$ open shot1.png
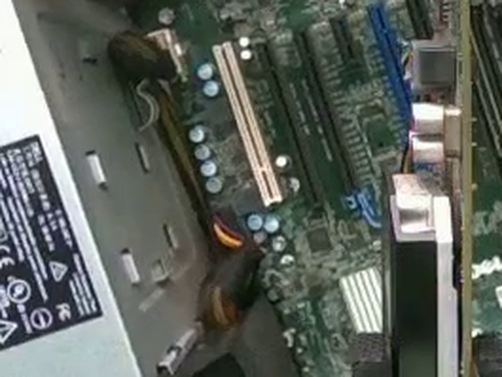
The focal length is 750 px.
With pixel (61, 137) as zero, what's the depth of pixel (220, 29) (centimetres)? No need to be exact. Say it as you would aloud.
Thirteen centimetres.

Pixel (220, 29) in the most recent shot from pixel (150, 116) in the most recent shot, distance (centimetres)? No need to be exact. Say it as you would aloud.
Seven centimetres.

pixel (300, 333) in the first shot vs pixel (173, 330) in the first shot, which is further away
Pixel (300, 333) in the first shot.

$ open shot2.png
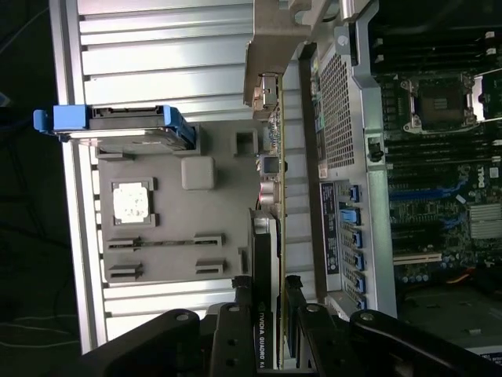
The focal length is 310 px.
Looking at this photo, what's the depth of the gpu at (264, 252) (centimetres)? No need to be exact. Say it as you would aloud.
Fourteen centimetres.

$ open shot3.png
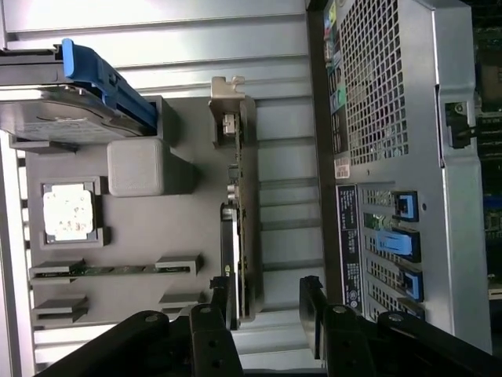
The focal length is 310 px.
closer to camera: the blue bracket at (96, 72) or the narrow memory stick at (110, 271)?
The blue bracket.

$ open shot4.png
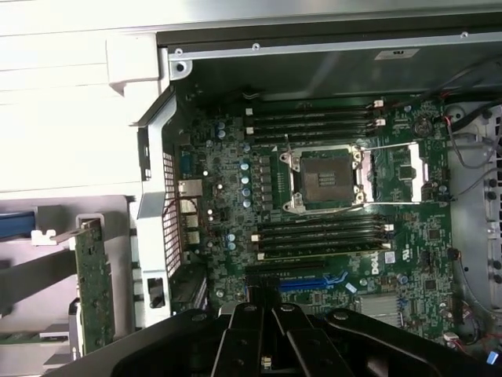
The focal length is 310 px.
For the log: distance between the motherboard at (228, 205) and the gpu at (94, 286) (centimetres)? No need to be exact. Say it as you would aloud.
Sixteen centimetres.

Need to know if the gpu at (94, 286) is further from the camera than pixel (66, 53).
No.

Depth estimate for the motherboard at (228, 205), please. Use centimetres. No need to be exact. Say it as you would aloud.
Thirty-five centimetres.

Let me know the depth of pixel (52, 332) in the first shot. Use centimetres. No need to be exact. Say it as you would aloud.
Twenty-seven centimetres.

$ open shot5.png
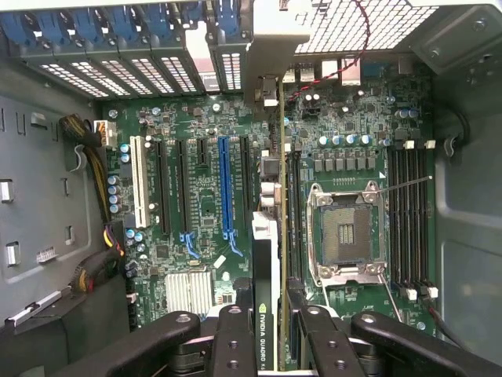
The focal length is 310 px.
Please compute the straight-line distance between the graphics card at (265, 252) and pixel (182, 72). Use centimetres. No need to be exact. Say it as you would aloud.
Seventeen centimetres.

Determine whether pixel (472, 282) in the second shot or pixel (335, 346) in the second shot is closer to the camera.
Pixel (335, 346) in the second shot.

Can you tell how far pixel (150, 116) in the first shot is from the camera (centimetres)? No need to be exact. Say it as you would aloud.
Thirty-six centimetres.

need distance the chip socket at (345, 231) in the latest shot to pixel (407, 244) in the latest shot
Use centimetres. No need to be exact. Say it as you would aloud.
Seven centimetres.

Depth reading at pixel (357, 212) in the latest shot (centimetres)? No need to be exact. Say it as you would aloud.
Thirty centimetres.

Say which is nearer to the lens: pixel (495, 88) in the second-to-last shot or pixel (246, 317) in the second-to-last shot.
Pixel (246, 317) in the second-to-last shot.

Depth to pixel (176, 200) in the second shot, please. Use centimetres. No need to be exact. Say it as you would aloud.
Forty-one centimetres.

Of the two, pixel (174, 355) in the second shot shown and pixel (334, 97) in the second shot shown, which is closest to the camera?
Pixel (174, 355) in the second shot shown.

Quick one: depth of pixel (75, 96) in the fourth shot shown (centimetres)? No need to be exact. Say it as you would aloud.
Thirty-six centimetres.

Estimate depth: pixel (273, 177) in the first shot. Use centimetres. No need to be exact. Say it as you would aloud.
Thirty-eight centimetres.

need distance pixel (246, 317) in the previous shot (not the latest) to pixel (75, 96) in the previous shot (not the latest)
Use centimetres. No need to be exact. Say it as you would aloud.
Thirty-seven centimetres.

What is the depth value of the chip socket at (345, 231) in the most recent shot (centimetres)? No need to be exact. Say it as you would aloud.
Thirty-one centimetres.

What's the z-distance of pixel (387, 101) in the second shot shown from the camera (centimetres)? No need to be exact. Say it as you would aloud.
Forty centimetres.

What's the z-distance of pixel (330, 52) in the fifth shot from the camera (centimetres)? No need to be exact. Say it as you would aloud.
Twenty-six centimetres.

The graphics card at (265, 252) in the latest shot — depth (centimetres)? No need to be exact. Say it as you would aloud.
Thirteen centimetres.

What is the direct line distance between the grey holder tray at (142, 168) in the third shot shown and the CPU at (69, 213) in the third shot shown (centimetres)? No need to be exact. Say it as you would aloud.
Seventeen centimetres.

